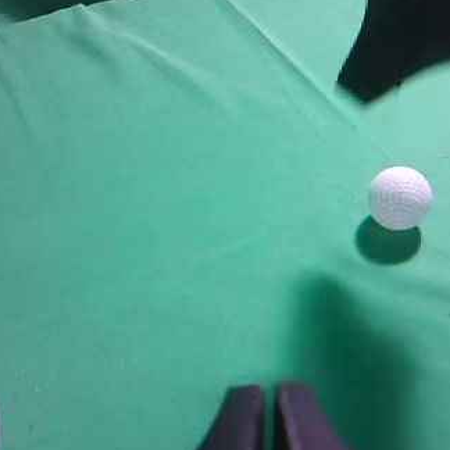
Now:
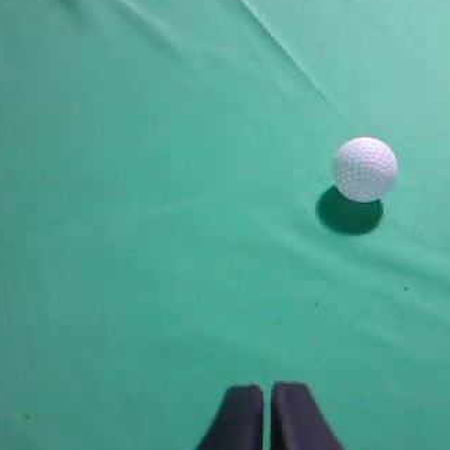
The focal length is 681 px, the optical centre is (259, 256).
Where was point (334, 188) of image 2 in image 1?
[370, 218]
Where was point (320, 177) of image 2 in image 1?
[355, 207]
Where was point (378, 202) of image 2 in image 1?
[415, 228]
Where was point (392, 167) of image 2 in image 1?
[426, 194]
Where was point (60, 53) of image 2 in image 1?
[98, 108]
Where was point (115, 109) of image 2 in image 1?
[154, 158]
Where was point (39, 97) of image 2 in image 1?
[82, 155]
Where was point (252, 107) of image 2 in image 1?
[284, 143]
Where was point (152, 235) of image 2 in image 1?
[199, 281]
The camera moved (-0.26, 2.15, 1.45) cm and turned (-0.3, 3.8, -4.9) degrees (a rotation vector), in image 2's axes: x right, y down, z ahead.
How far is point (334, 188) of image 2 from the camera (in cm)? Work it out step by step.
Same point in image 1: (370, 218)
Lens distortion: small
Without the rotation = (370, 218) rotated by (0.3, -3.8, 4.9) degrees = (327, 222)
Disparity in y = 222 - 188 = 34 px
Pixels from centre = 222 - 256 = -34 px
Depth = (focal length * move down - pixels from centre * move ahead) / disparity = (681 * 2.15 - (-34) * 1.45) / 34 = (1464.15 - (-49.3)) / 34 = 1513.45 / 34 = 44.5 cm
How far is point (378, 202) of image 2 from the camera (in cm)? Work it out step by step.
Same point in image 1: (415, 228)
Lens distortion: small
Without the rotation = (415, 228) rotated by (0.3, -3.8, 4.9) degrees = (370, 236)
Disparity in y = 236 - 202 = 34 px
Pixels from centre = 236 - 256 = -20 px
Depth = (focal length * move down - pixels from centre * move ahead) / disparity = (681 * 2.15 - (-20) * 1.45) / 34 = (1464.15 - (-29)) / 34 = 1493.15 / 34 = 43.9 cm
